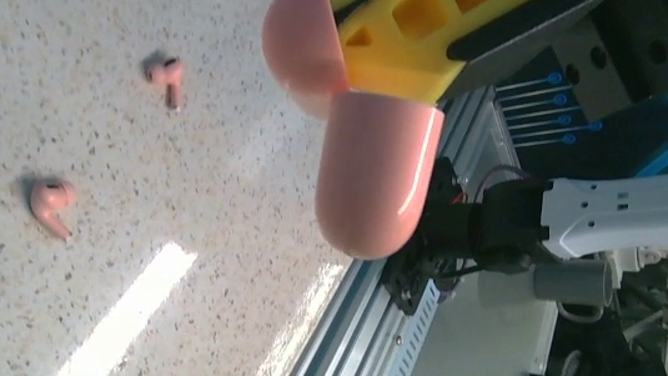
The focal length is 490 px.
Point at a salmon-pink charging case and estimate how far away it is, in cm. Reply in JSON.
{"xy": [302, 53], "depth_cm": 8.7}
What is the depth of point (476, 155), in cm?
68.7
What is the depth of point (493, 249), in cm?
48.0
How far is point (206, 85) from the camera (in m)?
0.334
